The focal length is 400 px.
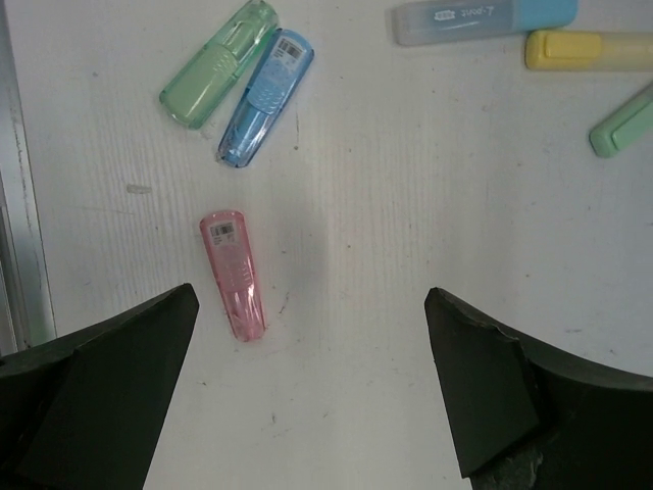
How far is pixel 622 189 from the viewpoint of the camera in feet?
0.985

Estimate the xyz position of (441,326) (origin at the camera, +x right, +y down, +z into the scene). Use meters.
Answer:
(0.038, 0.025, 0.132)

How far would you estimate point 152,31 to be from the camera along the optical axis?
0.744 feet

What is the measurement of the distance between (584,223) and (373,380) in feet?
0.648

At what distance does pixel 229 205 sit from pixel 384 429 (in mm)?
198

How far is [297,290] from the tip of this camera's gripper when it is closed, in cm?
11.9

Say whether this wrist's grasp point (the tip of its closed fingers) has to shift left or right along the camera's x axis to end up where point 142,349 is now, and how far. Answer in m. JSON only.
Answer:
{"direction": "left", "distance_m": 0.044}

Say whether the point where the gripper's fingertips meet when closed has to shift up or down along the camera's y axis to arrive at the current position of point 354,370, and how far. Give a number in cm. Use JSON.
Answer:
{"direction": "down", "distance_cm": 6.8}

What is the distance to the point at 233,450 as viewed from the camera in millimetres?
279

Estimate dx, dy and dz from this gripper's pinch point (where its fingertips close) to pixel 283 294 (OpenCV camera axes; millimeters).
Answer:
(-23, 12, 117)

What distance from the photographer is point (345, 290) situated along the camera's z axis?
27.4cm

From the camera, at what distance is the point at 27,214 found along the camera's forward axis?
0.762ft

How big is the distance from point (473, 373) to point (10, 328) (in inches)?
10.62

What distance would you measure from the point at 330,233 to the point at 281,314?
2.51 inches

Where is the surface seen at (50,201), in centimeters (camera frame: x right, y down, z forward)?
(-16.3, -2.9, 23.2)

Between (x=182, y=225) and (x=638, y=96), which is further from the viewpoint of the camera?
(x=638, y=96)

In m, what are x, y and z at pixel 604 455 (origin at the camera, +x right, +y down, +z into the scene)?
(0.041, 0.030, 0.058)

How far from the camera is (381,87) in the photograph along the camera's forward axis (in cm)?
25.5

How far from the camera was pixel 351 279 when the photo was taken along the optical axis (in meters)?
0.273

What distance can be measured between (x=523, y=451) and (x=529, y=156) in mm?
253

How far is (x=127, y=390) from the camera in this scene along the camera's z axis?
9.9 cm

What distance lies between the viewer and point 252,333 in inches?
10.07

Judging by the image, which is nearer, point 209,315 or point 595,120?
point 209,315

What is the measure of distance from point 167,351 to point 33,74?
0.198m
